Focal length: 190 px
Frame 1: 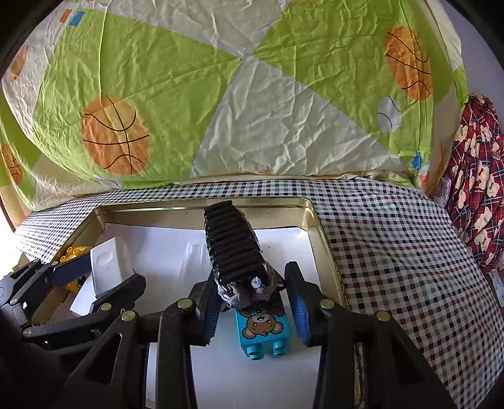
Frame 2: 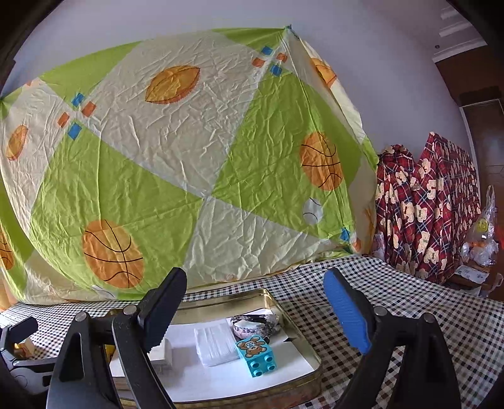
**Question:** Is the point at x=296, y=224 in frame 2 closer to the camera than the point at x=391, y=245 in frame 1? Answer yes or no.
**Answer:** No

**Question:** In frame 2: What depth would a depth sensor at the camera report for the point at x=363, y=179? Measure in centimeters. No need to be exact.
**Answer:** 56 cm

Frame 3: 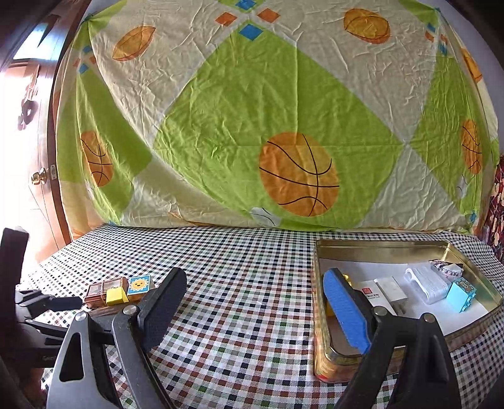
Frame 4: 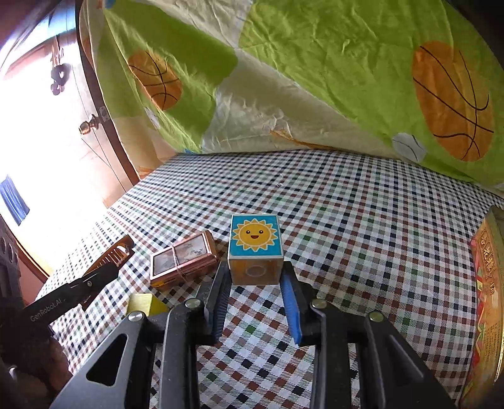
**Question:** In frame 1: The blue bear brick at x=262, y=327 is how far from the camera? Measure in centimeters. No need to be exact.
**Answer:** 10 cm

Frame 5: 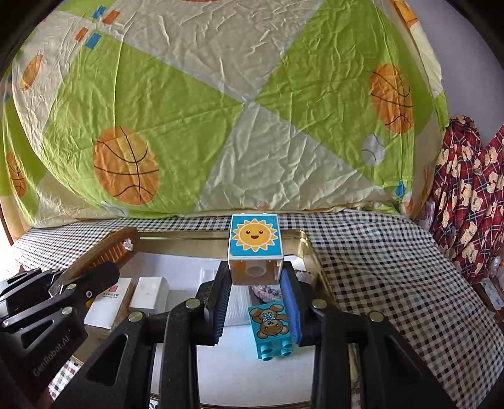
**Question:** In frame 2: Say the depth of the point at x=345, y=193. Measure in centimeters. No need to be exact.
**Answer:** 49 cm

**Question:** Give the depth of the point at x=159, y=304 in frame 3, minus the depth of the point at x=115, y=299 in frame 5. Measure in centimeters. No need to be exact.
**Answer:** -7 cm

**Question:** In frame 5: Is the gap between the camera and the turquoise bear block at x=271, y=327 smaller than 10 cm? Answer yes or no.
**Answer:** No

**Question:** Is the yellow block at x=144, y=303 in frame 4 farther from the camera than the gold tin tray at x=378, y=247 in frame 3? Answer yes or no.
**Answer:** No

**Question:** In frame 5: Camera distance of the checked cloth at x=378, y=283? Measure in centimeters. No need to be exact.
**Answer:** 20 cm

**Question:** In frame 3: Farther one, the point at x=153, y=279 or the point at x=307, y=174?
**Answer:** The point at x=307, y=174

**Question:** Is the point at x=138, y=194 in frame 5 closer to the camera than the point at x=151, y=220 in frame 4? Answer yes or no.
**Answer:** No

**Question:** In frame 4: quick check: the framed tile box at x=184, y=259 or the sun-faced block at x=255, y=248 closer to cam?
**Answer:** The sun-faced block

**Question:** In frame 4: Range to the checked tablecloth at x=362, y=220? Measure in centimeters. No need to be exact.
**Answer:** 18 cm

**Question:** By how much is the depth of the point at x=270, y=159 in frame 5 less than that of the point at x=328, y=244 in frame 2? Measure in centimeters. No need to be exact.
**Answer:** 16 cm

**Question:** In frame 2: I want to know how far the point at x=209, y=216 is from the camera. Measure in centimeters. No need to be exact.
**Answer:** 40 cm

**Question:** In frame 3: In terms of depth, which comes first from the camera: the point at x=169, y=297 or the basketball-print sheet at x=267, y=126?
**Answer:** The point at x=169, y=297

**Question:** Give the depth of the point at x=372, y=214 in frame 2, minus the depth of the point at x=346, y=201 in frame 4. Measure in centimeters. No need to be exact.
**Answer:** 37 cm

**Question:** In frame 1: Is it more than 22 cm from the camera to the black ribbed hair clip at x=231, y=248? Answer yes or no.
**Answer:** No

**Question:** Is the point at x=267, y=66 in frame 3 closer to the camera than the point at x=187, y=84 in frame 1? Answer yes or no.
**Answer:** No

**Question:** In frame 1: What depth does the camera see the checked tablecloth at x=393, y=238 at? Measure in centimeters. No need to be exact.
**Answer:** 21 cm

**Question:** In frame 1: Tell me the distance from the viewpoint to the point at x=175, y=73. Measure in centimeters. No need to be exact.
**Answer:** 21 cm

